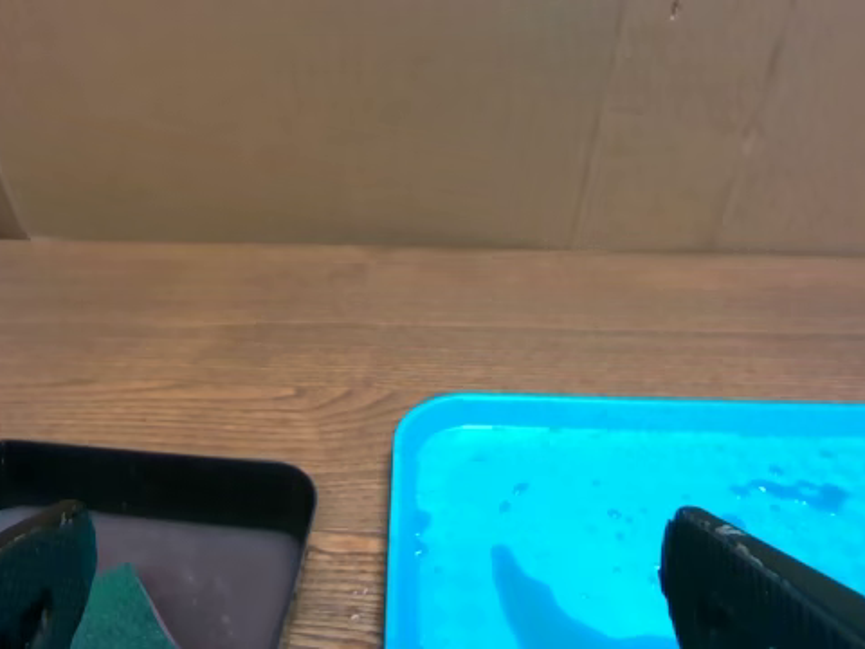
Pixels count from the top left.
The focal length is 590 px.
(1) How far ahead of the fingertips is the blue plate at <543, 480>, measured along the gripper's pointing direction?
Solution: 18.6 centimeters
(2) How much do the fingers need to go left or right to get in line with the blue plate at <543, 480>?
Solution: right 9.3 centimeters
